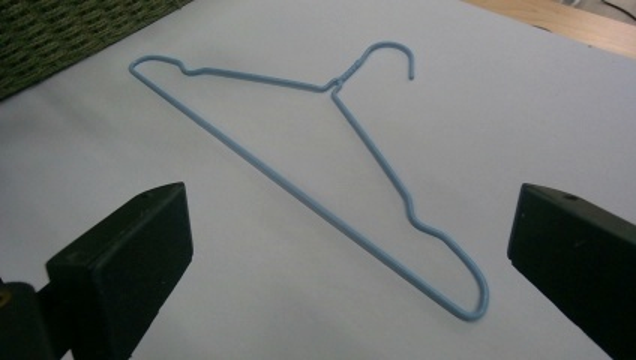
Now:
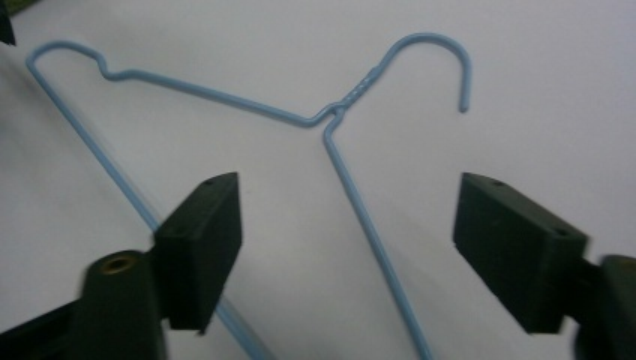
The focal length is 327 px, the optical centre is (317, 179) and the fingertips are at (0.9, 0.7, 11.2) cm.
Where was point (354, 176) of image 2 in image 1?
[353, 114]
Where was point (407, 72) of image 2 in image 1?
[377, 62]
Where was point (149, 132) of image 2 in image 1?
[220, 101]
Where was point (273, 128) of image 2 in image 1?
[300, 93]
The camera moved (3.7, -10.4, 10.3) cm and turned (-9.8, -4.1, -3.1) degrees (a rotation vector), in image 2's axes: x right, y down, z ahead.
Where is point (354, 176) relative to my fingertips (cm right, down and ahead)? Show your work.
Same point in image 1: (353, 114)
Lens distortion: small
With the camera's turn undone = (353, 114) rotated by (9.8, 4.1, 3.1) degrees = (385, 55)
Shift in y = 55 - 176 = -121 px
Pixels from centre = 55 - 179 = -124 px
Depth = (focal length * move down - pixels from centre * move ahead) / shift = (327 * (-10.4) - (-124) * 10.3) / (-121) = (-3400.8 - (-1277.2)) / (-121) = -2123.6 / (-121) = 17.6 cm
Right of the camera = (x - centre x) * depth / focal length = (354 - 317) * 17.6 / 327 = 2.0 cm
Down from the camera = (y - centre y) * depth / focal length = (176 - 179) * 17.6 / 327 = -0.2 cm
From the fingertips = (right, down, depth) - fingertips = (2.0, -0.2, 17.6) - (0.9, 0.7, 11.2) = (1.1, -0.9, 6.4) cm
Between the fingers? no
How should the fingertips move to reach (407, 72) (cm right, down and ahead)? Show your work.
Same point in image 1: (377, 62)
Lens distortion: small
With the camera's turn undone = (377, 62) rotated by (9.8, 4.1, 3.1) degrees = (416, -4)
Shift in y = -4 - 72 = -76 px
Pixels from centre = -4 - 179 = -183 px
Depth = (focal length * move down - pixels from centre * move ahead) / shift = (327 * (-10.4) - (-183) * 10.3) / (-76) = (-3400.8 - (-1884.9)) / (-76) = -1515.9 / (-76) = 19.9 cm
Right of the camera = (x - centre x) * depth / focal length = (407 - 317) * 19.9 / 327 = 5.5 cm
Down from the camera = (y - centre y) * depth / focal length = (72 - 179) * 19.9 / 327 = -6.5 cm
From the fingertips = (right, down, depth) - fingertips = (5.5, -6.5, 19.9) - (0.9, 0.7, 11.2) = (4.6, -7.2, 8.7) cm
Between the fingers? no
